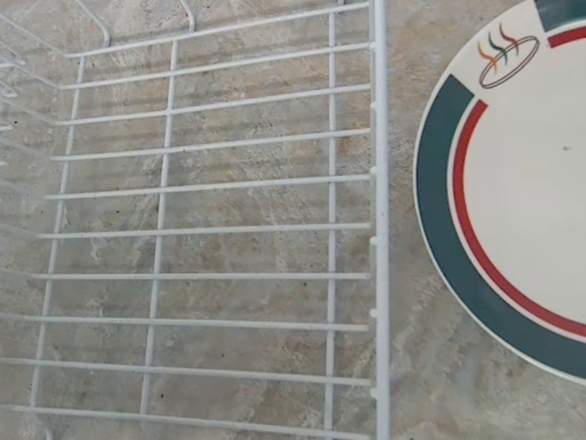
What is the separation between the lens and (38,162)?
44.5 cm

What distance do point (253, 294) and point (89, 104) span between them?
0.195m

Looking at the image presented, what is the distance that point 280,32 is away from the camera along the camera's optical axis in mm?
393

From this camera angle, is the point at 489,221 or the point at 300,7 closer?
the point at 489,221

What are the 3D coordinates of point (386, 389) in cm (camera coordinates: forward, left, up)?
(21.3, -3.2, -5.5)

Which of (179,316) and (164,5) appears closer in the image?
(179,316)

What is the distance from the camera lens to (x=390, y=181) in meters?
0.348

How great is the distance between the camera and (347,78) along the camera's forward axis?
37.0 cm

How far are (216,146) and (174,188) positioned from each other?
3.9cm

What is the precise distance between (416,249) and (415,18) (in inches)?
5.36

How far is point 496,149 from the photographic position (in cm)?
30.0

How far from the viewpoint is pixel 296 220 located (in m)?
0.363

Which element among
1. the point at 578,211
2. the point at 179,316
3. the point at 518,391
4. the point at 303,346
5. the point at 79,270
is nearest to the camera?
the point at 578,211

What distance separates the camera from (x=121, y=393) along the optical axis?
0.381 meters

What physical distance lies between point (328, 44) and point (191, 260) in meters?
0.158

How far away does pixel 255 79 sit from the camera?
39.3cm

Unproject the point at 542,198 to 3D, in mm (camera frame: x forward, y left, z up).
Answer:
(289, -120, 10)
